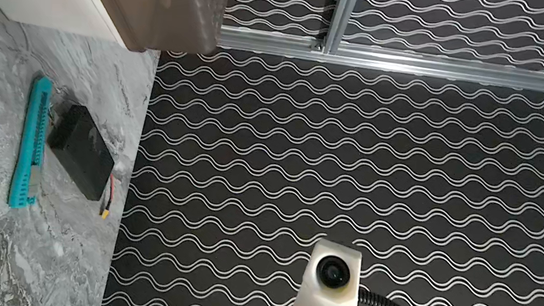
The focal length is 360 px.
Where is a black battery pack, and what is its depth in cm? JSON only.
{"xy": [76, 141], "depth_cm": 48.1}
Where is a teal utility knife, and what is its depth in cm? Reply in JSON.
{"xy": [25, 183], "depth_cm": 41.2}
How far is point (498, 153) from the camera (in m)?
0.830
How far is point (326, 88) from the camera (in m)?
0.879
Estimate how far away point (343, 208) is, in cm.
78.9
